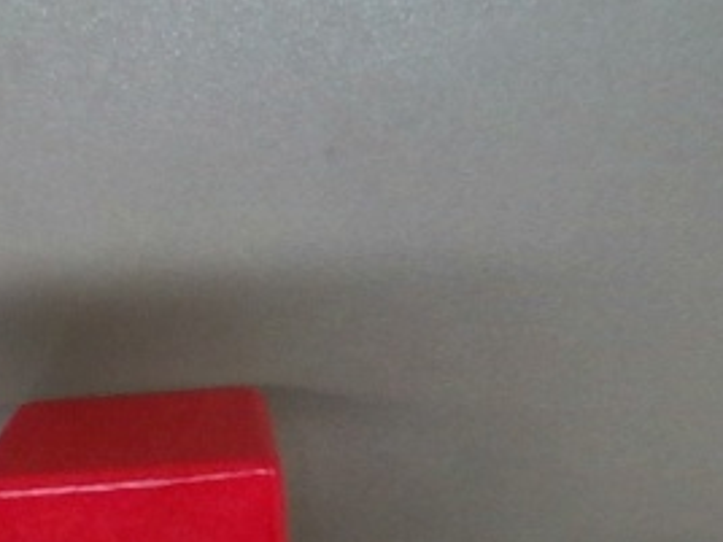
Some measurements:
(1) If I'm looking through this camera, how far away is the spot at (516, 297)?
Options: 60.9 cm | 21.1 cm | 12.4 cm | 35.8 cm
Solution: 21.1 cm
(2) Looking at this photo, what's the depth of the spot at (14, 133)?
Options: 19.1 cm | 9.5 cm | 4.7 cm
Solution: 19.1 cm
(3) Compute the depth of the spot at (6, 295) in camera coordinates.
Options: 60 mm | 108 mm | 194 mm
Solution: 194 mm
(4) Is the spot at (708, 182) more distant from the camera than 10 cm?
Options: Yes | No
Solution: Yes
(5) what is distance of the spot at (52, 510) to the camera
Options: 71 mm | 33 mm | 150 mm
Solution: 150 mm
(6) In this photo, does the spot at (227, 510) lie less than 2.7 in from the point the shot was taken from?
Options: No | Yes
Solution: No
